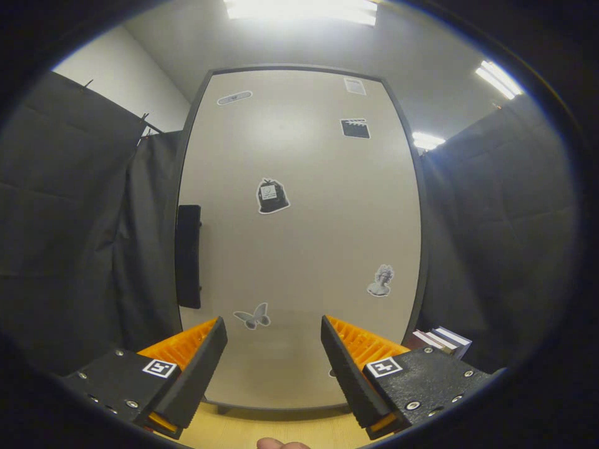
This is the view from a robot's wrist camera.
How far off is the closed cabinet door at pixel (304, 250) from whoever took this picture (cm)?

Roughly 25.3cm.

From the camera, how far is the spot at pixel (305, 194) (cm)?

Approximately 26.1cm.

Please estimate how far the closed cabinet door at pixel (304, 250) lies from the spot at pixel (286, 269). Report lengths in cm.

The distance is about 3.5cm.

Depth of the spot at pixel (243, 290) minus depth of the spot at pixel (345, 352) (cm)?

Around 15.1cm, I think.

